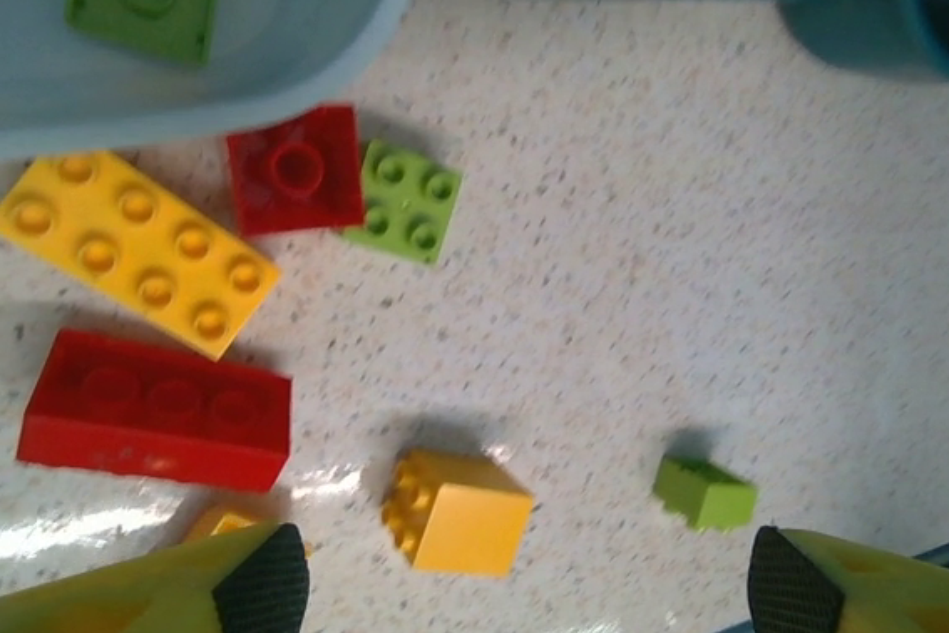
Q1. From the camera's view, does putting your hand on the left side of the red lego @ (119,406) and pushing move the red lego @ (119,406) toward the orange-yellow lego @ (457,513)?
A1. yes

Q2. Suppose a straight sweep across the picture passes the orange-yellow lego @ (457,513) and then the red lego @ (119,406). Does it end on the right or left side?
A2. left

